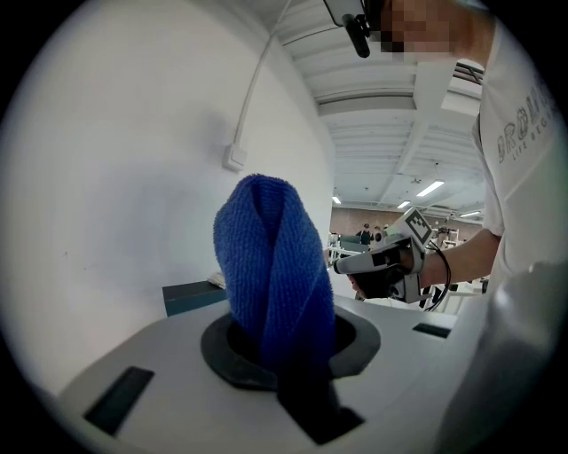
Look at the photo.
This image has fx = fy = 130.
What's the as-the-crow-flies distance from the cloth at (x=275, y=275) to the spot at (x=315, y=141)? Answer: approx. 1.520m
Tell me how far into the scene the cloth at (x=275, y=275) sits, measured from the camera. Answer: approx. 0.064m
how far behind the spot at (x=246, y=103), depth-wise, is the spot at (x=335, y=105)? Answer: approx. 0.640m
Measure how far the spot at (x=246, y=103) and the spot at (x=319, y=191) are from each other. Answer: approx. 1.147m
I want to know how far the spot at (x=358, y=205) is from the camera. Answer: approx. 4.840m
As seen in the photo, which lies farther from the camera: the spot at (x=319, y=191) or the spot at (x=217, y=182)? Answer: the spot at (x=319, y=191)
